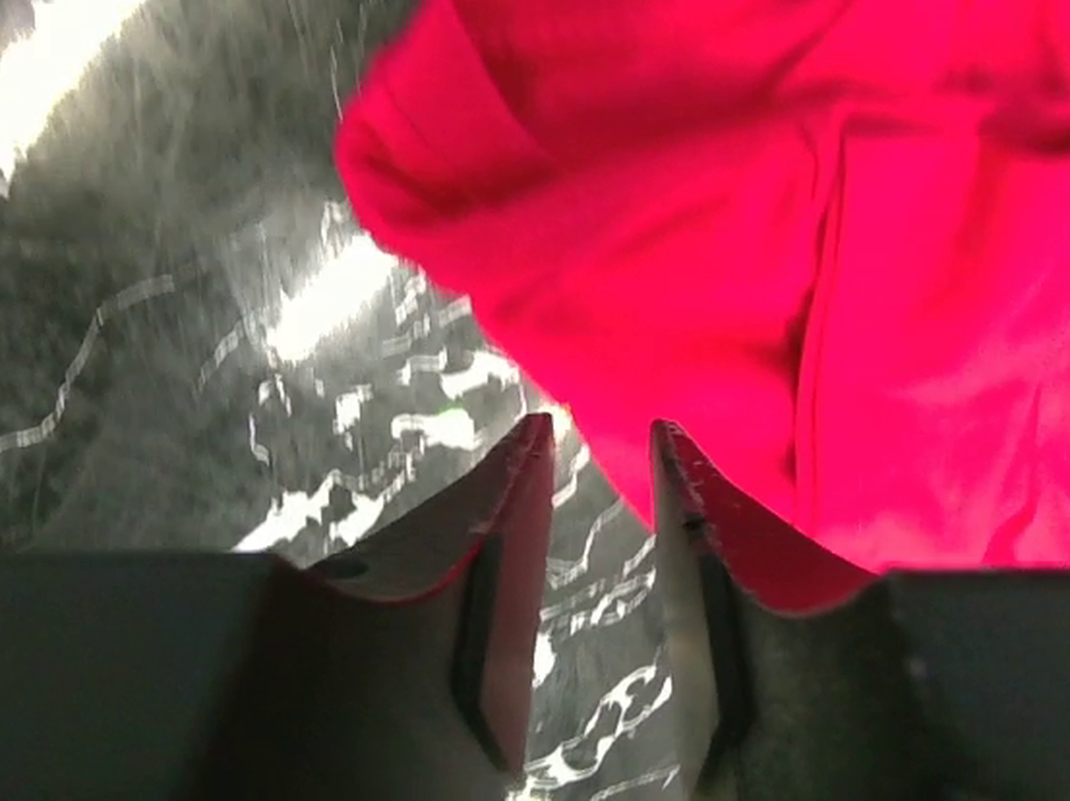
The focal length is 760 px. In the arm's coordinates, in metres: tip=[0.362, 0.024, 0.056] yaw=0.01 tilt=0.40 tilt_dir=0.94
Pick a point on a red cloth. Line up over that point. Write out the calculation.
Red cloth: pixel (871, 219)
Where the gripper would land: (574, 372)
Error right in the image ≈ 0.069 m
Error up in the image ≈ 0.030 m
Image right, in the arm's axes = (cos(yaw), sin(yaw)) = (cos(0.01), sin(0.01)) = (1.000, 0.010)
Image up, in the arm's axes = (-sin(yaw), cos(yaw)) = (-0.010, 1.000)
Move = error right * image right + error up * image up = 0.069 * (1.000, 0.010) + 0.030 * (-0.010, 1.000) = (0.069, 0.031) m
Goal = tip + move = (0.362, 0.024) + (0.069, 0.031) = (0.431, 0.055) m
Length of the move = sqrt(0.069^2 + 0.031^2) = 0.076 m
Lined up before the move (within 0.02 m)? 0.076 >= 0.02, so no
